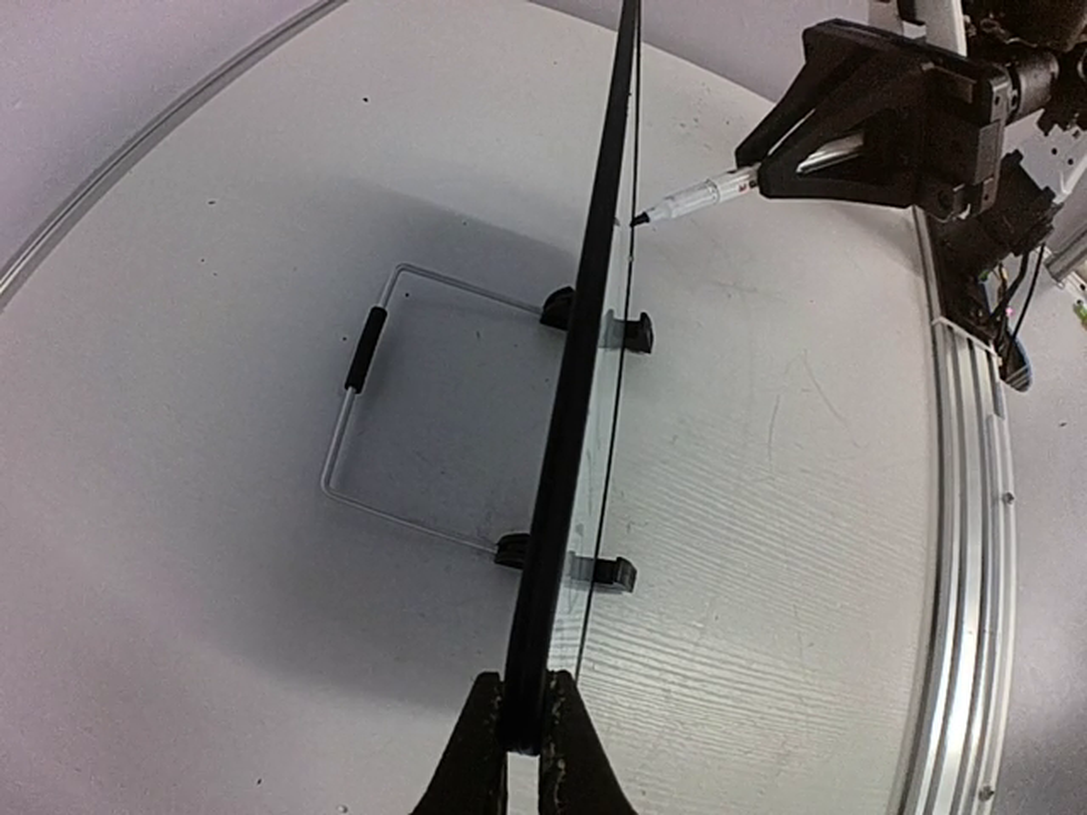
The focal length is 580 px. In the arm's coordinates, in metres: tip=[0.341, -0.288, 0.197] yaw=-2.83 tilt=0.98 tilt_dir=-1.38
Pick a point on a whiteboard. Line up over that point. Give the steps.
Whiteboard: at (569, 425)
Spot straight below the gripper: (461, 696)
Offset right in the image ≈ 0.001 m
Offset up in the image ≈ 0.040 m
Image right, in the arm's axes = (cos(yaw), sin(yaw)) = (cos(-2.83), sin(-2.83)) = (-0.952, -0.307)
Image up, in the arm's axes = (-sin(yaw), cos(yaw)) = (0.307, -0.952)
Move = offset right × image right + offset up × image up = 0.001 × (-0.952, -0.307) + 0.040 × (0.307, -0.952) = (0.011, -0.038) m
Goal = tip + move = (0.341, -0.288) + (0.011, -0.038) = (0.352, -0.326) m
Length of the move = √(0.011² + (-0.038)²) = 0.040 m
Lined up already (within 0.02 m)? 0.040 ≥ 0.02, so no
